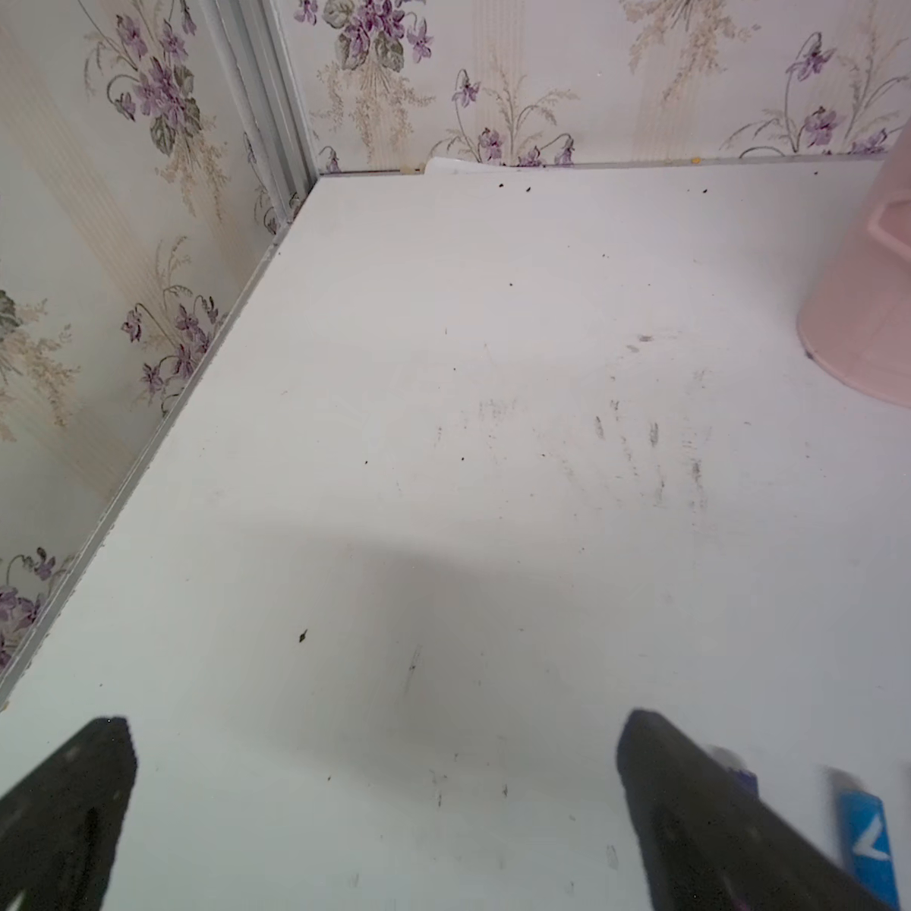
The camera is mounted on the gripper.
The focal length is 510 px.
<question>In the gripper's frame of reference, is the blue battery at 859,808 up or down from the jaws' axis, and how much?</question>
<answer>down: 7.6 cm</answer>
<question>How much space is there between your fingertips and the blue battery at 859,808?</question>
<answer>17.0 cm</answer>
